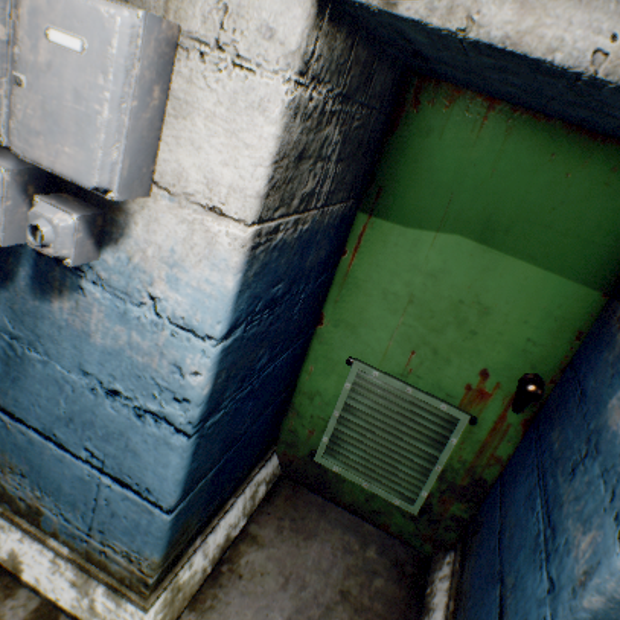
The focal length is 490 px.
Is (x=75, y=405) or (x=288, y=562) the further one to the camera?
(x=288, y=562)

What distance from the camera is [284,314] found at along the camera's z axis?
5.88 ft

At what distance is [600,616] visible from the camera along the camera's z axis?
3.72 feet

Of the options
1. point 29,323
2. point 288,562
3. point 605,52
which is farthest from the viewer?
point 288,562

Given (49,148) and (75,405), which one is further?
(75,405)

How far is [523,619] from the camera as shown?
1411mm

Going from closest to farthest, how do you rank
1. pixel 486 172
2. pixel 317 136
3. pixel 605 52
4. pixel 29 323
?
1. pixel 605 52
2. pixel 317 136
3. pixel 29 323
4. pixel 486 172

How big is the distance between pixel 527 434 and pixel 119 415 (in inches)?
67.9

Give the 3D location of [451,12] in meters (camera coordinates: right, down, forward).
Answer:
(0.27, -0.55, 0.90)

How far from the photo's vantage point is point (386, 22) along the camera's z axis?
3.52 feet

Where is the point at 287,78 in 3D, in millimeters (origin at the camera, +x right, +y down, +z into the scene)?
(-47, -498, 1050)

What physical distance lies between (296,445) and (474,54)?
2077mm

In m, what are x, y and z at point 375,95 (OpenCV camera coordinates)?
(0.23, -0.73, 1.66)

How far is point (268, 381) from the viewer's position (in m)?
2.01

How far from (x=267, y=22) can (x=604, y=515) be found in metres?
1.43

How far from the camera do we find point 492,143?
6.13ft

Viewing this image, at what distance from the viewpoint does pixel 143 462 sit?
5.12 feet

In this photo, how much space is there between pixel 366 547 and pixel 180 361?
1651 mm

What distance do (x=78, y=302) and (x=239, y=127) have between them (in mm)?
741

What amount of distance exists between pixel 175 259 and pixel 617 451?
51.3 inches

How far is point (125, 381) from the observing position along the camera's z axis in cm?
149

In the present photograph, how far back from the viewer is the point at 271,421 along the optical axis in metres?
2.39
